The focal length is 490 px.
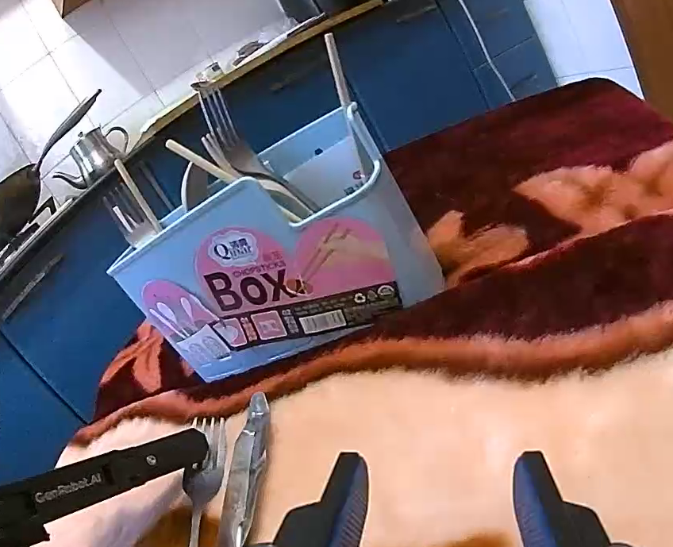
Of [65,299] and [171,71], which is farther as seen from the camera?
[171,71]

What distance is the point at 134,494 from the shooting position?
276 millimetres

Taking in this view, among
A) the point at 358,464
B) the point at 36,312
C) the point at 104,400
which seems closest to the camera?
the point at 358,464

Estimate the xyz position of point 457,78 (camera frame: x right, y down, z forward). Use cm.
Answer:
(29.6, -52.7, 119.7)

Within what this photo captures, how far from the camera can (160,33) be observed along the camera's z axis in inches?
49.71

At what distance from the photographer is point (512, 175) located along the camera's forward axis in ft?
1.089

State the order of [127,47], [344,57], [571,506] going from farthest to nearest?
[127,47]
[344,57]
[571,506]

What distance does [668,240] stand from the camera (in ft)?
0.606

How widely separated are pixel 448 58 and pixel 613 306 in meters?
1.171

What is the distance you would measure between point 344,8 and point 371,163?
44.68 inches

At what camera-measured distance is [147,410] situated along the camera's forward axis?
36.1 centimetres

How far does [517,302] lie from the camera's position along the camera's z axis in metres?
0.213

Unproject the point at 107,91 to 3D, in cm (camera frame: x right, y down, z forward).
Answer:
(-66.5, -52.3, 120.8)

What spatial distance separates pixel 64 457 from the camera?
405 mm

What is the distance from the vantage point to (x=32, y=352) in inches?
28.72

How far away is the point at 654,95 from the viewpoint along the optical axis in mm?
1120

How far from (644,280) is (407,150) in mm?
382

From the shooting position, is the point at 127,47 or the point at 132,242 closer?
the point at 132,242

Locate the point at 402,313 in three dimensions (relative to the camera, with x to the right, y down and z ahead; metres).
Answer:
(0.036, 0.022, 0.262)

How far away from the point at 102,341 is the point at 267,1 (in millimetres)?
1182

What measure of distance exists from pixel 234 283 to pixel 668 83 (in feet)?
4.474

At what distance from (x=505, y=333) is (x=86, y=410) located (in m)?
0.822

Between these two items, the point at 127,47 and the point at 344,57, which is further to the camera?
the point at 127,47
